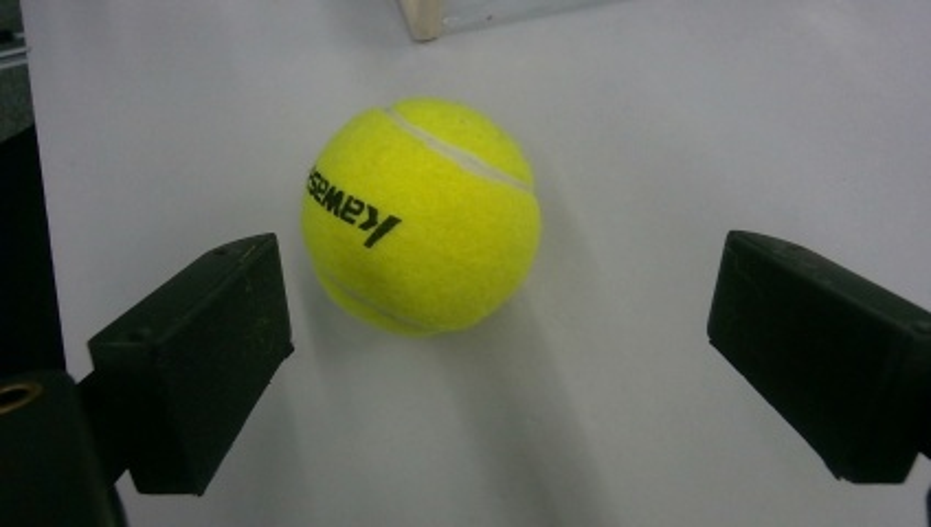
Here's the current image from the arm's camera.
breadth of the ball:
60 mm
